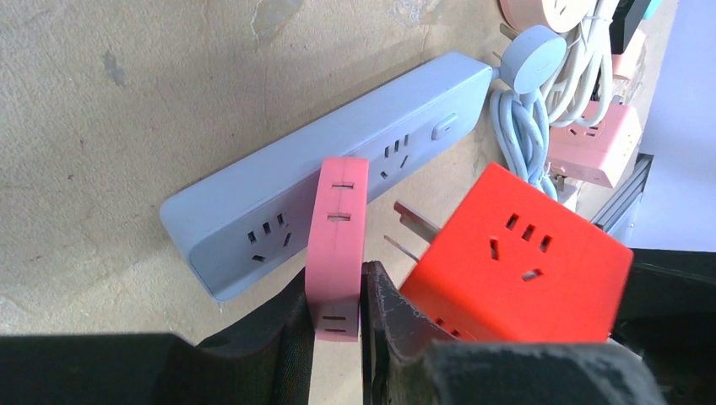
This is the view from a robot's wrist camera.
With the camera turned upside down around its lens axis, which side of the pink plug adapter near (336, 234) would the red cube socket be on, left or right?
left
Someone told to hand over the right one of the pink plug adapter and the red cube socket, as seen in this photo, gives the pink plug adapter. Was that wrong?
yes
